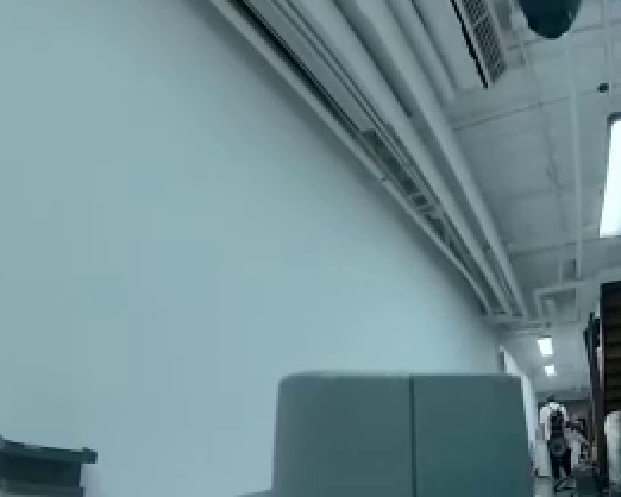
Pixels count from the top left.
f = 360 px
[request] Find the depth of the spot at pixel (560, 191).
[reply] 224.9 centimetres
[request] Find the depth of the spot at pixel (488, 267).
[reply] 271.2 centimetres
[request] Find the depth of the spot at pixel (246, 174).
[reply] 125.2 centimetres
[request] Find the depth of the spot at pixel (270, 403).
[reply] 105.4 centimetres
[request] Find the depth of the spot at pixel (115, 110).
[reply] 91.3 centimetres
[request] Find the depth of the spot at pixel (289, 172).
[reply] 144.5 centimetres
